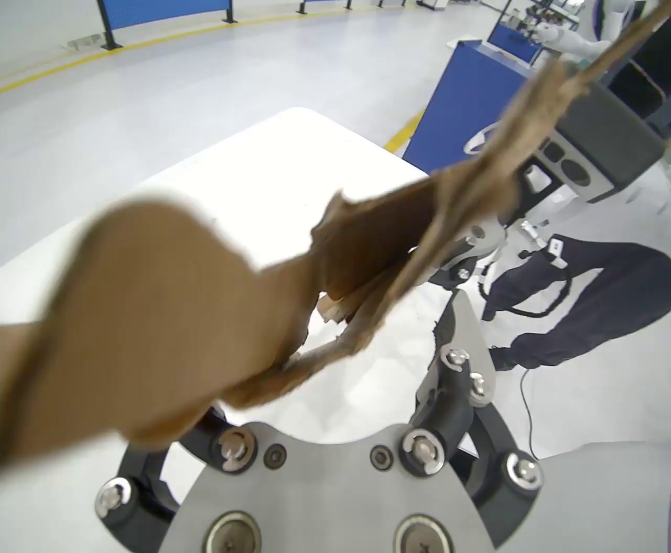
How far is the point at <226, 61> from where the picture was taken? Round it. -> 81 in
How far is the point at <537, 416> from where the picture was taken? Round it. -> 42 in
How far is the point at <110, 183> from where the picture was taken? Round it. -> 47 in
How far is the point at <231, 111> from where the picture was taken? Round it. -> 67 in
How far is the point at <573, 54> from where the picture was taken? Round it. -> 48 in
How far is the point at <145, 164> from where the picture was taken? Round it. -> 51 in
